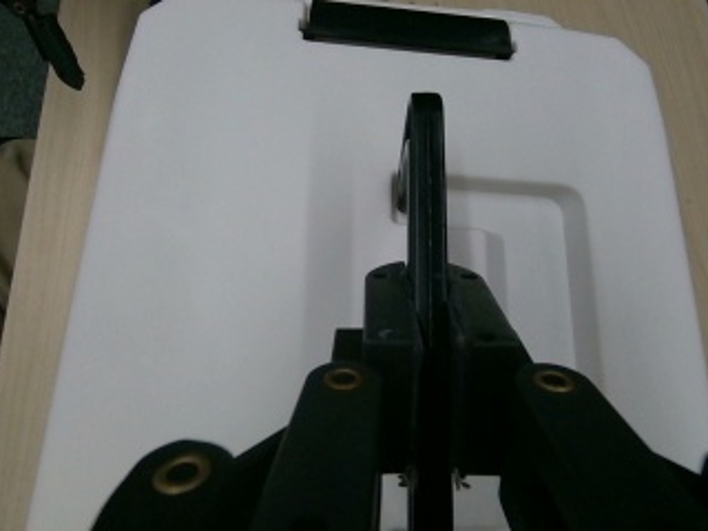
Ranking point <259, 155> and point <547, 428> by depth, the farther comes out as point <259, 155>.
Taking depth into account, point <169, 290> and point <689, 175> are 0.456m apart.
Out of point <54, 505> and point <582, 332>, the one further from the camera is point <582, 332>.
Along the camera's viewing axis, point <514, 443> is 0.070m out.
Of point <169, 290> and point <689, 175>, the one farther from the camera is point <689, 175>.
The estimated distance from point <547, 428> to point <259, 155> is 0.099m.
